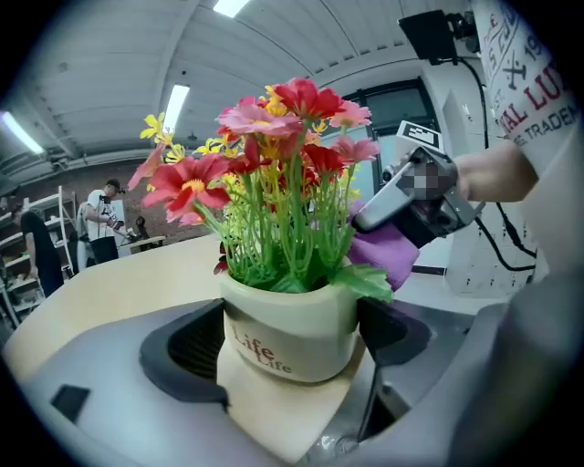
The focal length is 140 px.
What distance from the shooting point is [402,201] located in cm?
12.3

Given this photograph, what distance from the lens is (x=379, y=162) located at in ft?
5.497

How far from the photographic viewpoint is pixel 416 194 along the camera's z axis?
117 mm

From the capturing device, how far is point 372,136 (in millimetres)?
1592

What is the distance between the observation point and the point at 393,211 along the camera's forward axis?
129mm

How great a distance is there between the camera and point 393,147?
1.540 m

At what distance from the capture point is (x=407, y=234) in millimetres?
147

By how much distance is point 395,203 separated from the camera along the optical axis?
127mm
